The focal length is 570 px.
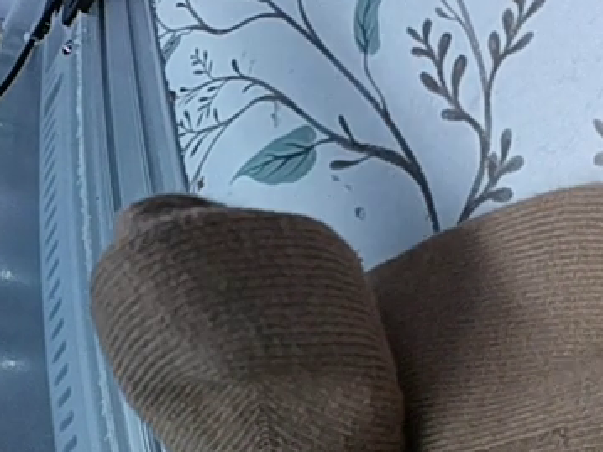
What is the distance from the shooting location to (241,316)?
77 mm

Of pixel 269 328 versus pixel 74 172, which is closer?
pixel 269 328

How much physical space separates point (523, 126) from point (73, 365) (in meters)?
0.20

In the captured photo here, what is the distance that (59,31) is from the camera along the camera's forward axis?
361mm

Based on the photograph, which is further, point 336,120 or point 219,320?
point 336,120

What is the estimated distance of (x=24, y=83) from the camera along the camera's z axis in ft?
1.35

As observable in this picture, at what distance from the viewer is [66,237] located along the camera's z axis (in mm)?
254

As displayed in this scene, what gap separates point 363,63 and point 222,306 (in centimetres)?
8.0

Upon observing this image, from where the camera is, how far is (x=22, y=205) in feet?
1.08

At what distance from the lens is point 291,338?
78 mm

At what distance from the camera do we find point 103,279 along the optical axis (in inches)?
3.26

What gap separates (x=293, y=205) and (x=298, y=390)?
0.07 m

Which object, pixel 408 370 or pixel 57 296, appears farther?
pixel 57 296

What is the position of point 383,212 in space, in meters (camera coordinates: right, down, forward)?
(0.017, -0.003, 0.120)

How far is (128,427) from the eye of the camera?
180mm

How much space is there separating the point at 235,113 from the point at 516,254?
10.6cm

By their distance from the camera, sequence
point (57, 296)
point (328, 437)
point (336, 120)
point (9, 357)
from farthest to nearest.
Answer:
point (9, 357) > point (57, 296) > point (336, 120) > point (328, 437)

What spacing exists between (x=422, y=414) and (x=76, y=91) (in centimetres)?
27.2

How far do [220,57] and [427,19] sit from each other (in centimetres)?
8.4

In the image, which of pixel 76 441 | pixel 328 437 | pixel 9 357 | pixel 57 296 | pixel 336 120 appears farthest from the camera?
pixel 9 357

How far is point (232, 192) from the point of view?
163 mm

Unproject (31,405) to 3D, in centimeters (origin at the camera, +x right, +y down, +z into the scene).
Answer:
(-13.6, 9.0, 25.6)

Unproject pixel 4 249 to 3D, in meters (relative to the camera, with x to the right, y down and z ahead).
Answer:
(-0.199, 0.015, 0.349)
